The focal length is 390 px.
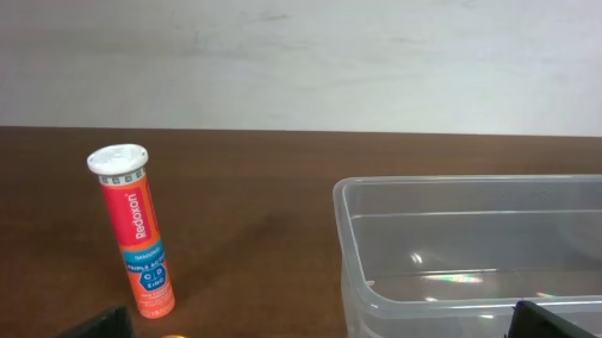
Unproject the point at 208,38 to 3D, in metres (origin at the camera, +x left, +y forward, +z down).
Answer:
(0.132, 0.574, -0.187)

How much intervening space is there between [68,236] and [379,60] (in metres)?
0.46

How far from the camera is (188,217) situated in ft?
1.39

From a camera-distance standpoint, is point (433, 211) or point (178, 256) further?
point (178, 256)

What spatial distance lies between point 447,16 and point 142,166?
0.48 meters

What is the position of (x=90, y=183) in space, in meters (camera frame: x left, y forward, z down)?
(0.256, 0.486, 0.019)

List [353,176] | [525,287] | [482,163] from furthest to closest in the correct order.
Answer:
[482,163] > [353,176] > [525,287]

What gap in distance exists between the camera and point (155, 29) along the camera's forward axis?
1.867 ft

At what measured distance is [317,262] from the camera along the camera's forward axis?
1.183ft

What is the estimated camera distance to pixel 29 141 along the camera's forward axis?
1.938 ft

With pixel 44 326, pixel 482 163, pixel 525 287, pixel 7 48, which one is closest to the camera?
pixel 44 326

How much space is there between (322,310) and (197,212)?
19.2cm

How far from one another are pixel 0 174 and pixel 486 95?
2.265ft

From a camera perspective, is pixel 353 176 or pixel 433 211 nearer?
pixel 433 211

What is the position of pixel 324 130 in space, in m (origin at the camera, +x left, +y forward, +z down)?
(-0.040, 0.635, -0.063)

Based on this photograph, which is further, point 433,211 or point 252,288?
point 252,288

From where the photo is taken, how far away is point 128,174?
0.24 m

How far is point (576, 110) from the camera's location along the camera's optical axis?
0.61 meters

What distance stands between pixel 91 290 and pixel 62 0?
42.6 centimetres

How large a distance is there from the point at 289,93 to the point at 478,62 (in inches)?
11.56

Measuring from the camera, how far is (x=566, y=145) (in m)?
0.59

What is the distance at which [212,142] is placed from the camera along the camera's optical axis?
0.59 m

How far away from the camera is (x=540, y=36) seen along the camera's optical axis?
56.2 centimetres
